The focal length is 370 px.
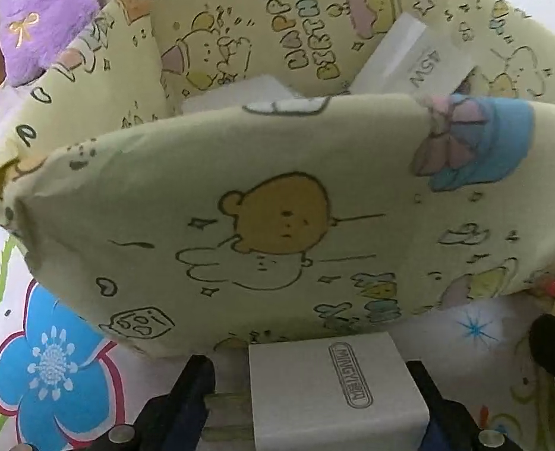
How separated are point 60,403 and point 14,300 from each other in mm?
67

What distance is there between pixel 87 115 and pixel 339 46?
142 millimetres

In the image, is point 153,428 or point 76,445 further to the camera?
point 76,445

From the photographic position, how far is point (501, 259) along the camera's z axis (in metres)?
0.098

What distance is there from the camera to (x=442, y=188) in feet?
0.222

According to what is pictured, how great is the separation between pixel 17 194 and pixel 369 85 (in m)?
0.169

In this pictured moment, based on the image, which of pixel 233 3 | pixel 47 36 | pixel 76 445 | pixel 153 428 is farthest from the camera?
pixel 47 36

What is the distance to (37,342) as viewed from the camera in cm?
13.7

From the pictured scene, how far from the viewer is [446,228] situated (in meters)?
0.080

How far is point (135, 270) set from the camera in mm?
76

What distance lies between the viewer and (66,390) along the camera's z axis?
0.123 meters

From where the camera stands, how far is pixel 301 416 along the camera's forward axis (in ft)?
0.260

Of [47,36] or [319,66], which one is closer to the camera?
[319,66]

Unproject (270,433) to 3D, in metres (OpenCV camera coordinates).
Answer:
(-0.002, 0.048, 0.075)

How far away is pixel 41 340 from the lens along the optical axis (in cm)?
13.8

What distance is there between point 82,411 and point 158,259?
0.095m

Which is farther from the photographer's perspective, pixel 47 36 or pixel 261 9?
pixel 47 36

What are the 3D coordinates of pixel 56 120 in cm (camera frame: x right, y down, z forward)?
(-5.8, -2.9, 8.1)

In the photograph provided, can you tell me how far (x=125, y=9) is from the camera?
140 mm

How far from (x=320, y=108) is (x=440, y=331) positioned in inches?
4.43

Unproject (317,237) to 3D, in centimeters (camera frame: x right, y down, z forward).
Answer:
(0.8, 0.3, 7.5)

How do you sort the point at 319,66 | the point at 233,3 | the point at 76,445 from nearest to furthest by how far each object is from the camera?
the point at 76,445
the point at 233,3
the point at 319,66
